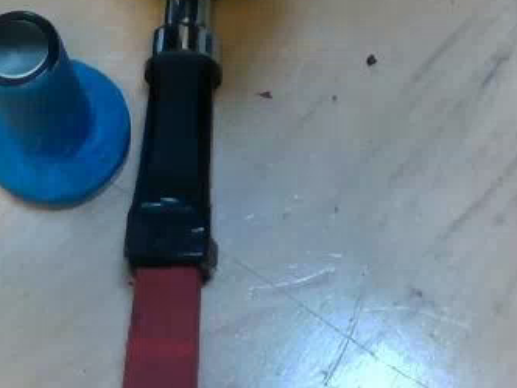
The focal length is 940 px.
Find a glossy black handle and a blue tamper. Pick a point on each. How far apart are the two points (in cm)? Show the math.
Glossy black handle: pixel (168, 232), depth ≈ 28.1 cm
Blue tamper: pixel (53, 116), depth ≈ 27.6 cm
Offset across the image ≈ 4.8 cm
Depth offset = 28.1 - 27.6 = 0.5 cm
Distance = √(offset across the image² + depth offset²) = √(4.8² + 0.5²) = 4.8 cm
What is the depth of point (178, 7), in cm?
31.2
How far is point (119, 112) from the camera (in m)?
0.312
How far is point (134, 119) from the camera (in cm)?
32.5
